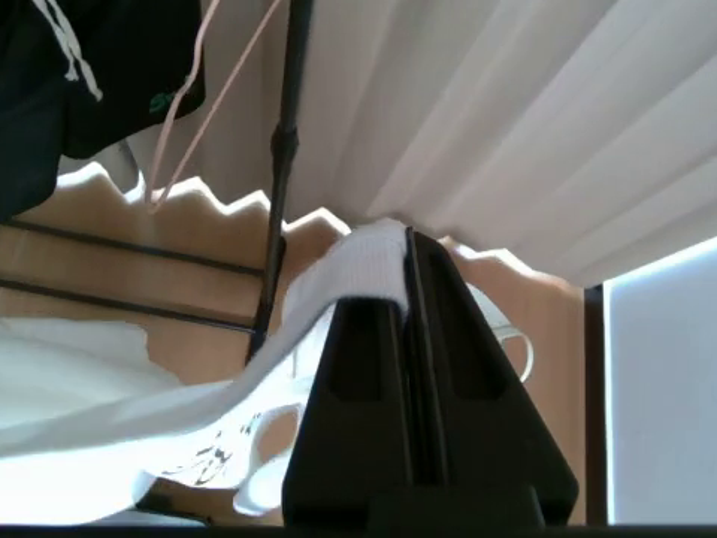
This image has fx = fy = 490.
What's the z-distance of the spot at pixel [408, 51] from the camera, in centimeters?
82.3 centimeters
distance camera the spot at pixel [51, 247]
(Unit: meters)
1.298 meters
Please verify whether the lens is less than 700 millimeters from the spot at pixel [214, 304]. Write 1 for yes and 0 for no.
0
